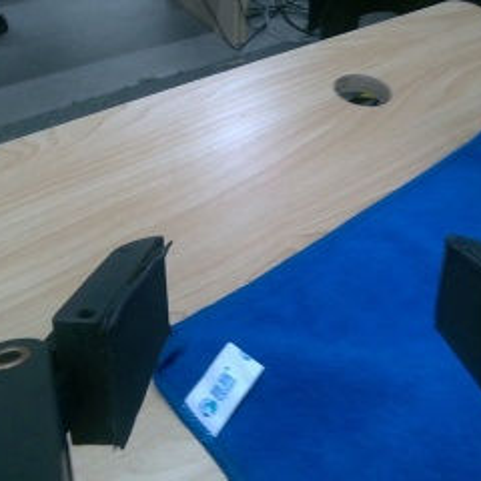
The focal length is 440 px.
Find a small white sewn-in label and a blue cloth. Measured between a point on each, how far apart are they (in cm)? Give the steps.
Small white sewn-in label: at (219, 391), depth ≈ 19.7 cm
Blue cloth: at (367, 407), depth ≈ 19.5 cm
Offset in the image plane ≈ 6.7 cm
Depth offset = 19.7 - 19.5 = 0.2 cm
Total distance = sqrt(offset in the image plane^2 + depth offset^2) = sqrt(6.7^2 + 0.2^2) = 6.7 cm
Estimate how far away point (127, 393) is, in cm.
7.4
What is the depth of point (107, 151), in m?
0.300
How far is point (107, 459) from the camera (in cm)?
17.9
